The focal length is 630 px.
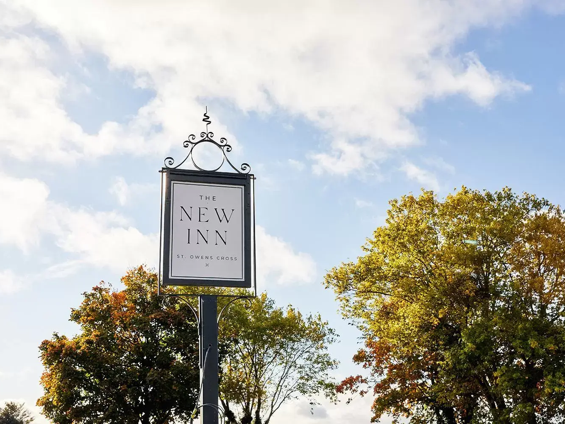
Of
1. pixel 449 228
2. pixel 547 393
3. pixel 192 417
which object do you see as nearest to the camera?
pixel 192 417

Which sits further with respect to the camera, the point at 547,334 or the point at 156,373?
the point at 156,373

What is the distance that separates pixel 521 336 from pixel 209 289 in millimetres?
11491

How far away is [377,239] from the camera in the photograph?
73.9 feet

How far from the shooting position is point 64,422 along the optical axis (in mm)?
22757

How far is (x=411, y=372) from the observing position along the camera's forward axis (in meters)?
21.3

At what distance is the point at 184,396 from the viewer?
23.2 metres

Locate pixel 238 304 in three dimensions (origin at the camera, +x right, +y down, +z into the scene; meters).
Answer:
(-1.86, 3.90, 26.46)

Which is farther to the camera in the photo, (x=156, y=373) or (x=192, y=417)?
(x=156, y=373)

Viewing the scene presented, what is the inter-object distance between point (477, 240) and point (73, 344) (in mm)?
15218

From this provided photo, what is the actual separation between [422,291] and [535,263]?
12.1 feet

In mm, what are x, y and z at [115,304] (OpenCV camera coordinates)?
(-6642, 3658, 24808)

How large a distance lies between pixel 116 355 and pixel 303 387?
787 centimetres

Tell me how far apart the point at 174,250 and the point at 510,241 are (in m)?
15.4

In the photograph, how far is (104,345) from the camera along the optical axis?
23.7 m

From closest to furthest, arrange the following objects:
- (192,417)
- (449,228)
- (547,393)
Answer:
1. (192,417)
2. (547,393)
3. (449,228)

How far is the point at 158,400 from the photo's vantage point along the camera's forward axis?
23.4m

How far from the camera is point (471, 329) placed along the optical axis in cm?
1870

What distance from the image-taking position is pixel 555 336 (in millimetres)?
18290

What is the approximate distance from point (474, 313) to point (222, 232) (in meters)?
14.0

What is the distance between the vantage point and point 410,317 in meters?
20.3

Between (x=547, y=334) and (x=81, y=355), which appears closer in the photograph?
(x=547, y=334)

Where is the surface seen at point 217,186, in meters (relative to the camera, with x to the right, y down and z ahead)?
(-0.80, -0.31, 7.69)
